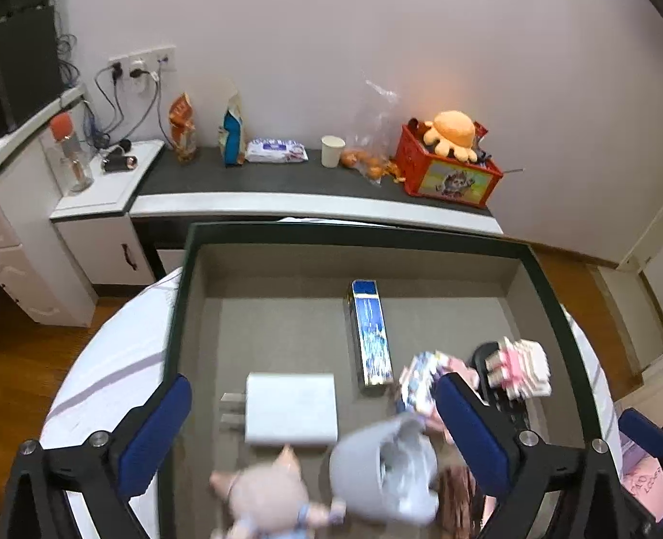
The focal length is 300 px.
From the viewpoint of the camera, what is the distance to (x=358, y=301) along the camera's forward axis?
20.5cm

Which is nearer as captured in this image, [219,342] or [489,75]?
[219,342]

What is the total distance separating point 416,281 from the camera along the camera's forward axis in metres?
0.24

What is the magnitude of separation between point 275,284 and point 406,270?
10.2cm

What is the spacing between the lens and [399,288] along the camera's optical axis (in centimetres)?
23.5

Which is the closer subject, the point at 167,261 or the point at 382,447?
the point at 382,447

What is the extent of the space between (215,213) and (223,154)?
0.23 m

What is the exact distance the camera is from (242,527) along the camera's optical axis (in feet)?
0.29

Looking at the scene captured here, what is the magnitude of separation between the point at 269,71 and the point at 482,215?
84.2 cm

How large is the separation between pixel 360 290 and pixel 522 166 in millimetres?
1315

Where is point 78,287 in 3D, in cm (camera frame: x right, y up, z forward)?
(-88.4, -4.5, 75.5)

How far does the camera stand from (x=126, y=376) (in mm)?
153

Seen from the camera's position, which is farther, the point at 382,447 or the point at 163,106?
the point at 163,106

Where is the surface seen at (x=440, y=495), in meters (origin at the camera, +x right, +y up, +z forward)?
(0.071, -0.137, 0.135)

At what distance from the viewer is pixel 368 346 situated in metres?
0.18

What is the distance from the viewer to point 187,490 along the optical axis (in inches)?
4.20

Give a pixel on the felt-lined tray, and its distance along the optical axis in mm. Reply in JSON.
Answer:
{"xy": [201, 310], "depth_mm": 186}

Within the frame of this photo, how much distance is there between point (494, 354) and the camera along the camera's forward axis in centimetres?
17.6
